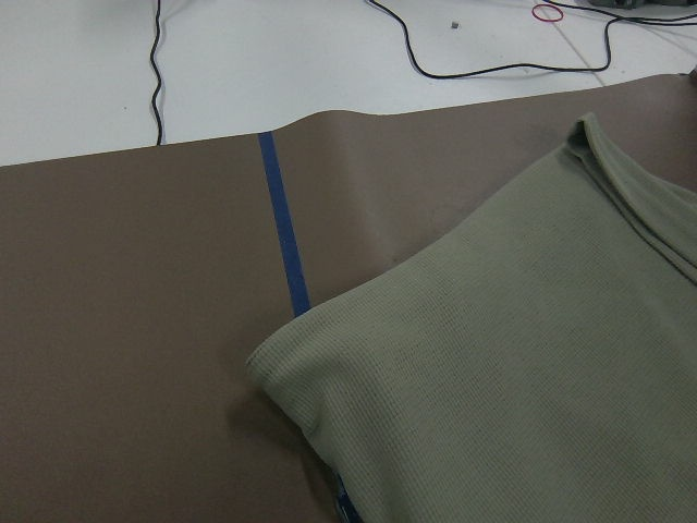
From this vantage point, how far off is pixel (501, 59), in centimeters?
~61.7 centimeters.
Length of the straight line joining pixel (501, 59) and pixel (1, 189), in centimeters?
~54.2 centimeters.
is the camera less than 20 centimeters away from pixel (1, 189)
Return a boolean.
False
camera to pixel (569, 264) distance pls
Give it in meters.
~0.317 meters.
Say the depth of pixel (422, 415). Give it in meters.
~0.261 meters.
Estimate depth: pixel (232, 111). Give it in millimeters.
~545 millimeters.
